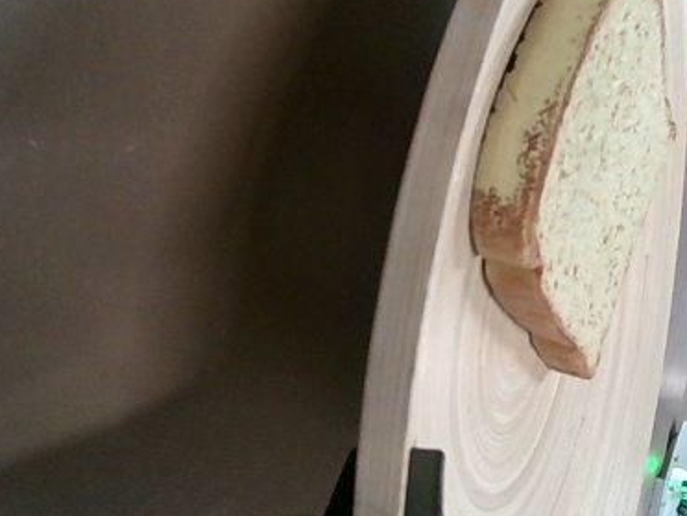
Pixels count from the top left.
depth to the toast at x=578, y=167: 0.184 meters
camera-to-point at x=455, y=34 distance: 0.125 meters
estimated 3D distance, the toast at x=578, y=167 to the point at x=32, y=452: 0.140 meters
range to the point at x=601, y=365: 0.311 meters
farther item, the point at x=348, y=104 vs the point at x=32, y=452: The point at x=348, y=104
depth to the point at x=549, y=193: 0.169 meters
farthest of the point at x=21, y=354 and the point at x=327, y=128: The point at x=327, y=128
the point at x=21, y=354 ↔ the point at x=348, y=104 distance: 0.101 meters
